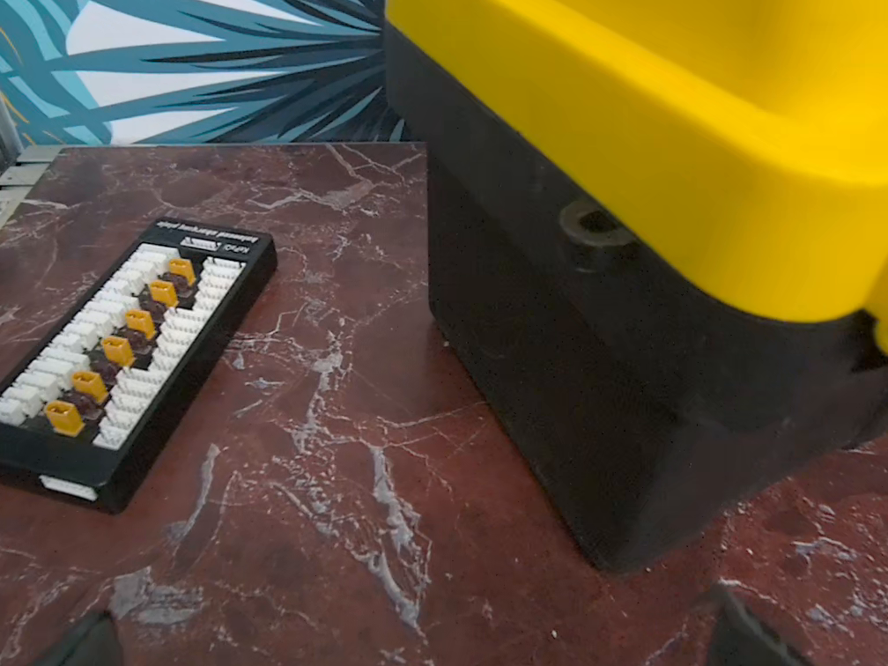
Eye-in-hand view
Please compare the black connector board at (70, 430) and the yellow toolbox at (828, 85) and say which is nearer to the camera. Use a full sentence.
Depth-wise, of the black connector board at (70, 430) and the yellow toolbox at (828, 85), the nearer is the yellow toolbox.
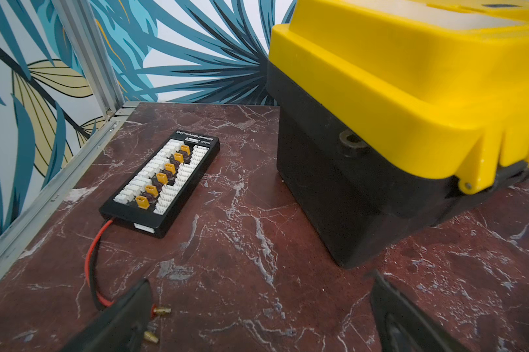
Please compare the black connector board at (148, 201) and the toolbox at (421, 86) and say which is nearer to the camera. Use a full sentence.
Depth-wise, of the black connector board at (148, 201) and the toolbox at (421, 86), the nearer is the toolbox.
